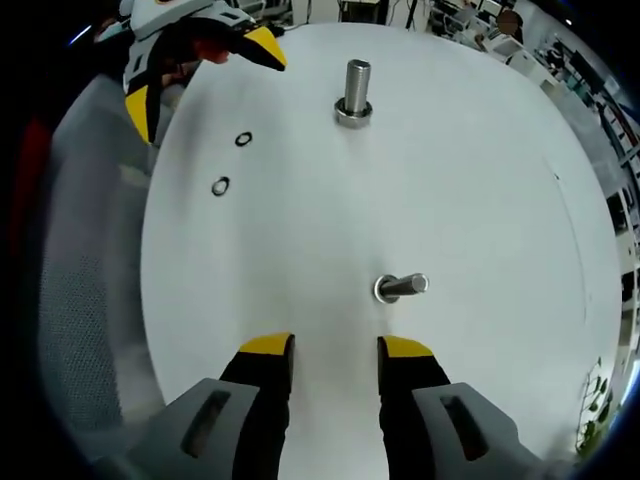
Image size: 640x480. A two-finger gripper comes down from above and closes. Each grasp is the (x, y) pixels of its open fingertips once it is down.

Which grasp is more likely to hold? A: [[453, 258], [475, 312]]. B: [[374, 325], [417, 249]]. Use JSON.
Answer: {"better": "B", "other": "misses"}

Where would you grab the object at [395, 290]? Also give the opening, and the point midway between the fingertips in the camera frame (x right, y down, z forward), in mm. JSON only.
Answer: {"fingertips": [[384, 255], [412, 317]], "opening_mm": 39, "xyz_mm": [40, 23, 112]}

